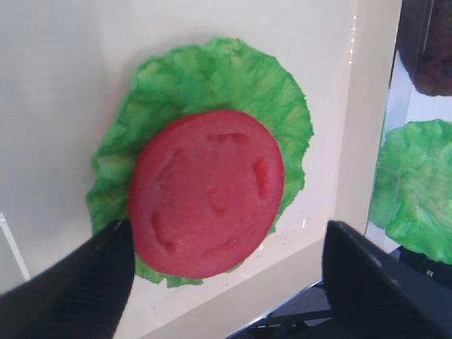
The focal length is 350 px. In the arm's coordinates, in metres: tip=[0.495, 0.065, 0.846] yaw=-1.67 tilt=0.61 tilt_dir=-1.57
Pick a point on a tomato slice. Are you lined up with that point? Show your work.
Tomato slice: pixel (207, 191)
Where the gripper would land if lowered straight down: (183, 199)
Error right in the image ≈ 0.012 m
Error up in the image ≈ 0.001 m
Image right, in the arm's axes = (cos(yaw), sin(yaw)) = (cos(-1.67), sin(-1.67)) = (-0.099, -0.995)
Image up, in the arm's axes = (-sin(yaw), cos(yaw)) = (0.995, -0.099)
Move = error right × image right + error up × image up = 0.012 × (-0.099, -0.995) + 0.001 × (0.995, -0.099) = (0.000, -0.012) m
Target = tip + move = (0.495, 0.065) + (0.000, -0.012) = (0.495, 0.053) m
Length of the move = √(0.000² + (-0.012)²) = 0.012 m
Lined up (within 0.02 m)? 0.012 < 0.02, so yes
